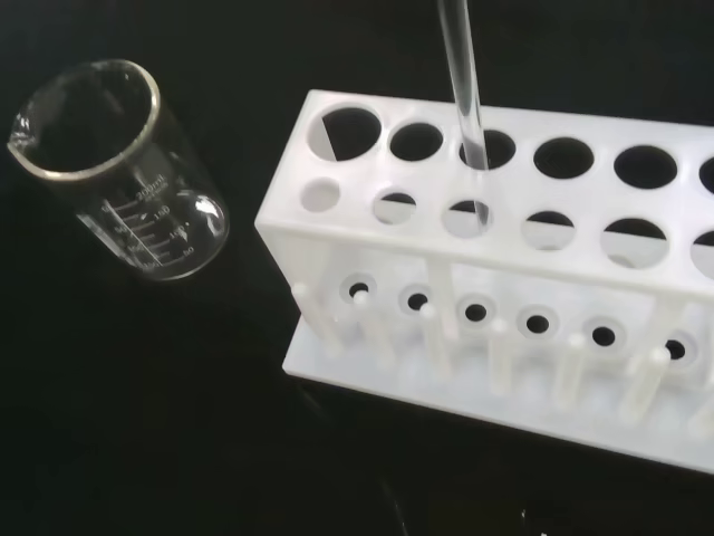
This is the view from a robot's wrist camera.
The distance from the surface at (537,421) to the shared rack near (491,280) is 0.070 meters.
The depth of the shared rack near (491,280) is 0.325 meters.
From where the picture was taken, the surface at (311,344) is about 0.327 meters away.
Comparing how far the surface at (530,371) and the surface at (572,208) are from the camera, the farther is the surface at (530,371).
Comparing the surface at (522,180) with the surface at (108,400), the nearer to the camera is the surface at (522,180).
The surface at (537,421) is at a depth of 0.290 meters.
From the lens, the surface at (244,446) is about 0.314 meters away.
